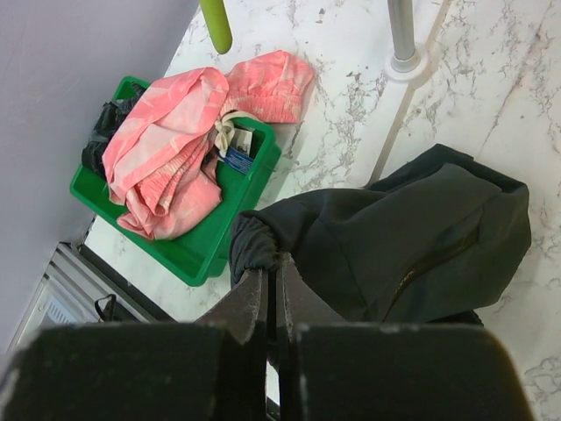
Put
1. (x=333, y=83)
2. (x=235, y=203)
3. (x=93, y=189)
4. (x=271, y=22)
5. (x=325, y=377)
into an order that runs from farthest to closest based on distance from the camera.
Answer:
(x=93, y=189), (x=271, y=22), (x=333, y=83), (x=235, y=203), (x=325, y=377)

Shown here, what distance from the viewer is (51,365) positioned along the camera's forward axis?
32 millimetres

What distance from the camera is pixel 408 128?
447mm

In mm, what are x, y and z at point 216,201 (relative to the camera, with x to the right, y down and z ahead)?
(-98, -16, 542)

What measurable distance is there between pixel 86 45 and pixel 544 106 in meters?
0.718

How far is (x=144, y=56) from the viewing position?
2.352 ft

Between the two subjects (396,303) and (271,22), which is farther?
(271,22)

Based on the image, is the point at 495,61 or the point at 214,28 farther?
the point at 495,61

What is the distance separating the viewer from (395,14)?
0.355m

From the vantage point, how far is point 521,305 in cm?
35.6

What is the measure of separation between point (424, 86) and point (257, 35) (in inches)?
12.22

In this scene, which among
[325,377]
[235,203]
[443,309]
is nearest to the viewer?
[325,377]

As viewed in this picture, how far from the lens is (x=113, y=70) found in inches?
26.62

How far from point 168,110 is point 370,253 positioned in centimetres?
39.7

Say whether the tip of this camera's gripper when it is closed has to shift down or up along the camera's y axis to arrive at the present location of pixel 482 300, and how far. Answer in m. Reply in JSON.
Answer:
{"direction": "down", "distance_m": 0.066}

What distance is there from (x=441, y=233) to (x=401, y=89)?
22.4 cm

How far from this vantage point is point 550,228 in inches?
14.10

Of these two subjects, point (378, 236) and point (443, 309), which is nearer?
point (378, 236)

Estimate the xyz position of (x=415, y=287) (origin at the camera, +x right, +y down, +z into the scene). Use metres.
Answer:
(0.131, 0.073, 0.326)

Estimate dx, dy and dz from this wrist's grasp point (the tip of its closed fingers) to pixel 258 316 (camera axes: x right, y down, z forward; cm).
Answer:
(-0.3, 0.4, -6.9)

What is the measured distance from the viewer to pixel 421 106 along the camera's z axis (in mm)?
446

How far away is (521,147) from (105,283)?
679mm

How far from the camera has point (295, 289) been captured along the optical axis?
0.321 ft

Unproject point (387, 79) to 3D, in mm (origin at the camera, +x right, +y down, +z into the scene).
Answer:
(145, -177, 459)

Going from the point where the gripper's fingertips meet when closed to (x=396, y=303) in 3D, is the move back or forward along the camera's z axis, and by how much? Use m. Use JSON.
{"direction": "forward", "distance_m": 0.177}

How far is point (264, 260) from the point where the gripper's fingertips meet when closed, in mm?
22

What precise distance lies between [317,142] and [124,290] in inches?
16.94
